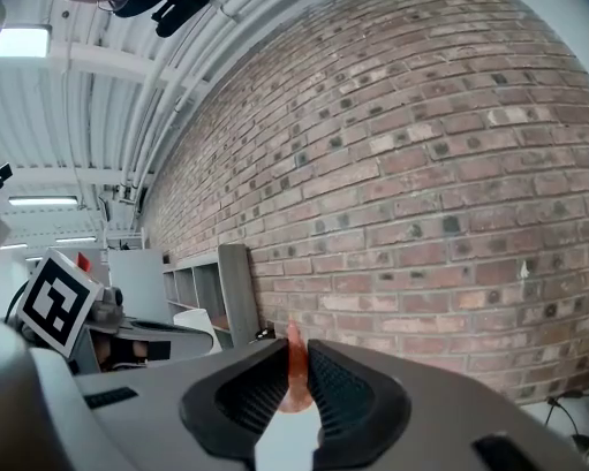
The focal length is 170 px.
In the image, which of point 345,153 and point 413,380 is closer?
point 413,380

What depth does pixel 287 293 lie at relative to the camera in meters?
0.582

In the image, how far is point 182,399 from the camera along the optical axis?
0.037 m

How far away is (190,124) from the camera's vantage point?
118.9cm

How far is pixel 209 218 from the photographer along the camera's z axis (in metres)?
0.917

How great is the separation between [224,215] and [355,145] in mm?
647

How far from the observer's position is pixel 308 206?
0.535 metres

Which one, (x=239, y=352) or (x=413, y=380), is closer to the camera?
(x=413, y=380)

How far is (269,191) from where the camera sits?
63.7cm

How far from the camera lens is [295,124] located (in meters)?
0.568

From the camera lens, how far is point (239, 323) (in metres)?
0.587

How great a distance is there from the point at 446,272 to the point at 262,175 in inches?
25.94

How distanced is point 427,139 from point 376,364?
0.489 m

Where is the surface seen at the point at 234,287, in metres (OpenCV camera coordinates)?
(-0.224, 0.190, 0.611)

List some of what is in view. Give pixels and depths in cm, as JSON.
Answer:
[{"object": "shrimp", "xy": [294, 366], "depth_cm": 9.4}]

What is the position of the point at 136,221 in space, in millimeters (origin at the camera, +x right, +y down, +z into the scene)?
(-3144, -356, 2817)

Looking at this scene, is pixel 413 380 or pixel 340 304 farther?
pixel 340 304

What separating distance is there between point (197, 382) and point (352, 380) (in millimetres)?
64
